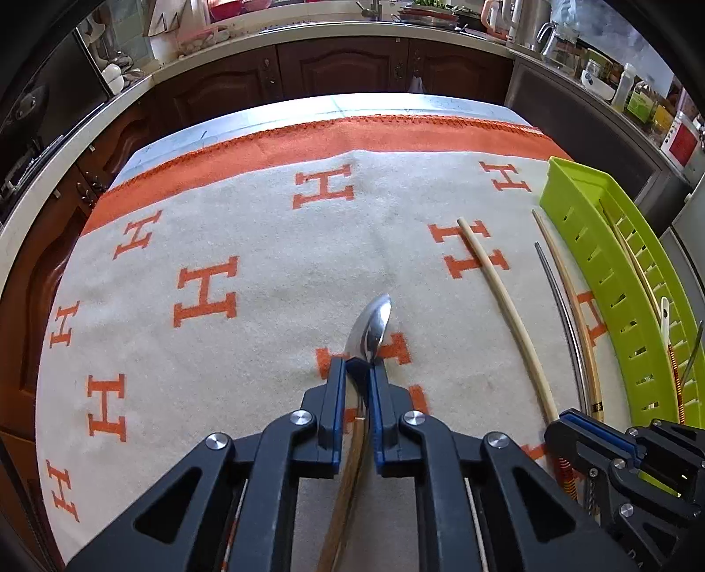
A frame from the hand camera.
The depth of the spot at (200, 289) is 154 millimetres.
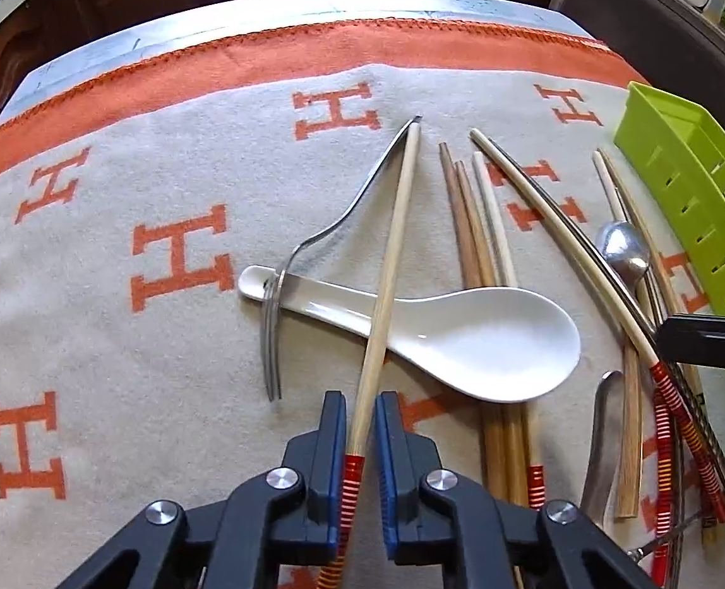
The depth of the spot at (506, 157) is 186 millimetres.
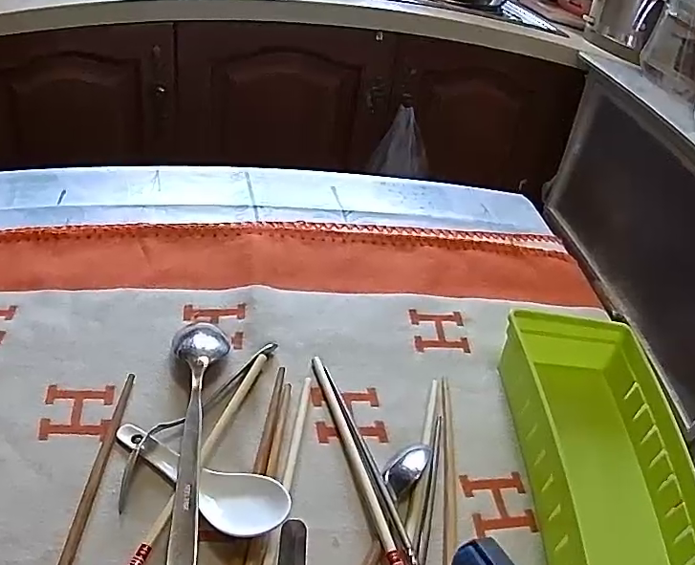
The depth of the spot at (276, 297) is 448 millimetres.
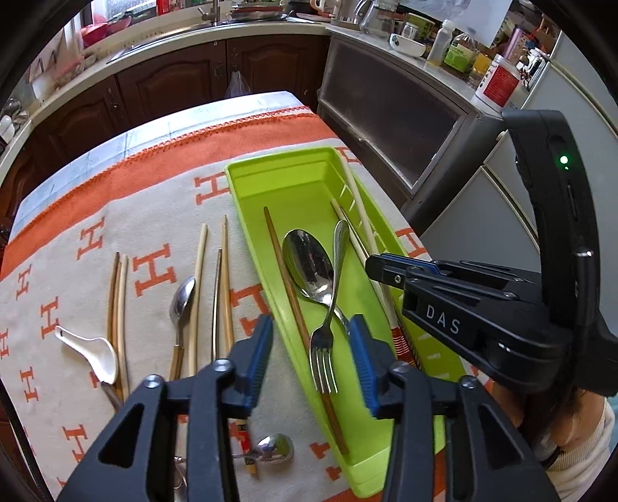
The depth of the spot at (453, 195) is 543 millimetres.
